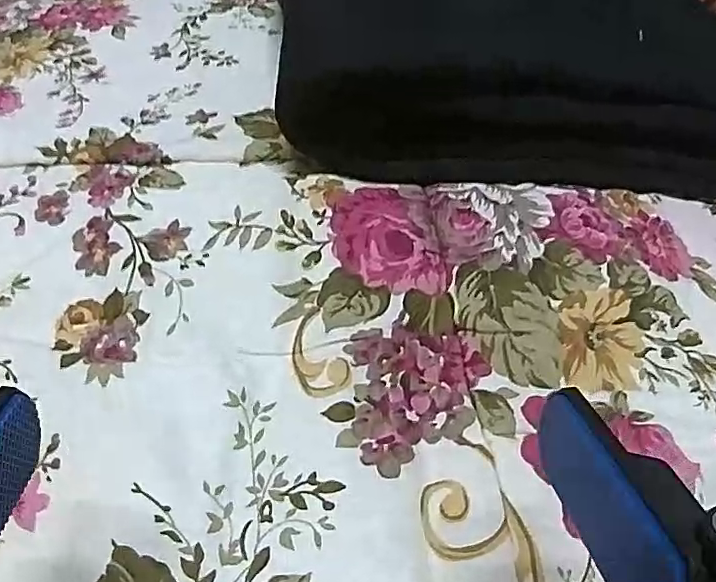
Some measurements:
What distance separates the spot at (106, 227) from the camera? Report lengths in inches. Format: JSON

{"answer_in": 9.2}

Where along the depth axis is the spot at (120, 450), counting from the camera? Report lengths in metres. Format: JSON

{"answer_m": 0.170}

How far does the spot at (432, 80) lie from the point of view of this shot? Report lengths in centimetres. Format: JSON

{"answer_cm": 23.7}

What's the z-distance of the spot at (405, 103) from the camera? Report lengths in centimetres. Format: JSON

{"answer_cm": 24.1}

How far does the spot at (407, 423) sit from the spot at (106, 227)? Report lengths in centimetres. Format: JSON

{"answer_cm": 14.1}

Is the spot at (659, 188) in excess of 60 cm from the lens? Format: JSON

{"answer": false}

